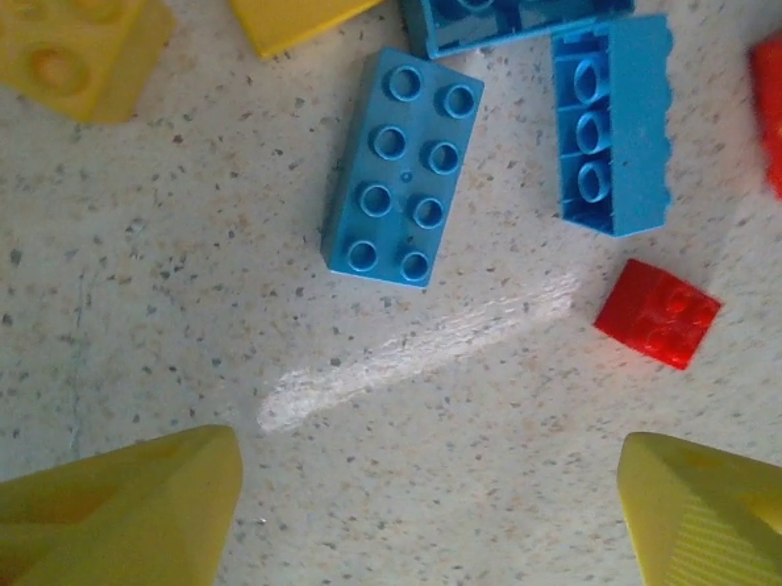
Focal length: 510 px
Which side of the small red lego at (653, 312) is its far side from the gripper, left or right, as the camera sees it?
Right
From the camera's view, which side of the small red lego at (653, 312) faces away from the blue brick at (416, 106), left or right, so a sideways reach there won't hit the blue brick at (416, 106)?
Right
